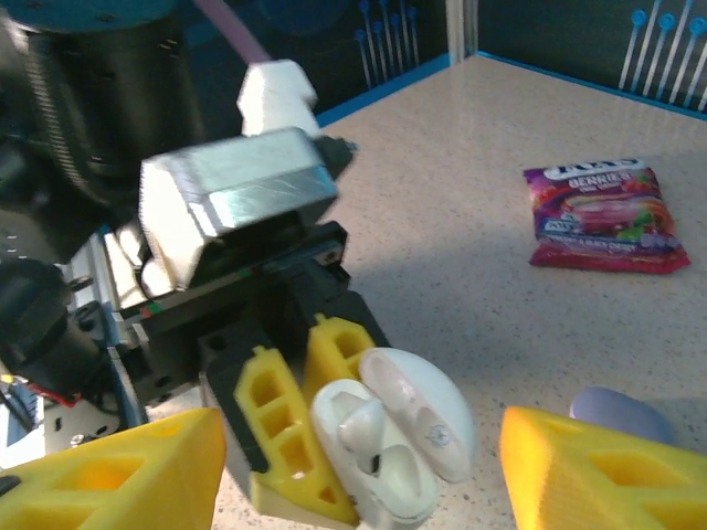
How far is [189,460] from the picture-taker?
0.249 feet

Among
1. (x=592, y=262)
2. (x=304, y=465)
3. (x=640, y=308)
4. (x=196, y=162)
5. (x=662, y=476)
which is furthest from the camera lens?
(x=592, y=262)

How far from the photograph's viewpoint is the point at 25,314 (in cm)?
34.6

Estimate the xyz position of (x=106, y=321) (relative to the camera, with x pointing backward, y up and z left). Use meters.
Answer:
(-0.492, -0.060, 0.285)

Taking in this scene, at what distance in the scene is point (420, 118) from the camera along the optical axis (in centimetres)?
66.9

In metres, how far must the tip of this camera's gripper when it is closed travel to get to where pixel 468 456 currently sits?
0.05

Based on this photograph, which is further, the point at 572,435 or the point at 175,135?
the point at 175,135

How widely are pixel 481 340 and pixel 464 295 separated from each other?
53mm

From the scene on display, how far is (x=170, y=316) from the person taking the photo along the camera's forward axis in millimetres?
146

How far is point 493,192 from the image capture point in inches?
20.11

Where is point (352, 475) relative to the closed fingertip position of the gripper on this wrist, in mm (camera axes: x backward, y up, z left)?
(-33, -26, 2)

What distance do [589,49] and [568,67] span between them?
4.5cm

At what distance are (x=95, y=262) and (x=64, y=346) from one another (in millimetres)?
229

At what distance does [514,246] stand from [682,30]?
0.37 metres

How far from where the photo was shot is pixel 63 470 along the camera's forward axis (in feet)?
0.22

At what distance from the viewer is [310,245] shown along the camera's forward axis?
0.19 meters

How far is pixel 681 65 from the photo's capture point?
0.55 m

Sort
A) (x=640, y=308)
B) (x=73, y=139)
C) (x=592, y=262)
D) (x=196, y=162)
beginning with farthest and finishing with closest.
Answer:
(x=592, y=262)
(x=640, y=308)
(x=73, y=139)
(x=196, y=162)

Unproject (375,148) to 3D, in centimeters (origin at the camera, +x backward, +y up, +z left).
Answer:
(-63.5, 17.8, -2.9)

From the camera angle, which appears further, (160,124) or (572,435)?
(160,124)

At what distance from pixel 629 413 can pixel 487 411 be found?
94mm

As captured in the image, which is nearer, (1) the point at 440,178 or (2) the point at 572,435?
(2) the point at 572,435

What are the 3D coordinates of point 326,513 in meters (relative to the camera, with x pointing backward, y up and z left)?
(-0.131, -0.075, 0.009)

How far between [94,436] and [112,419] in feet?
0.07

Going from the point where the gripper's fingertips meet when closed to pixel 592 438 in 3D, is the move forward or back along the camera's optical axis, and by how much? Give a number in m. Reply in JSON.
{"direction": "back", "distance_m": 0.020}

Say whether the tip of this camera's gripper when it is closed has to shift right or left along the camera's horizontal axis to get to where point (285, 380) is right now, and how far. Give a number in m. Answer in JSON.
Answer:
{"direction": "left", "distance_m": 0.025}

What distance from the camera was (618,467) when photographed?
7.1cm
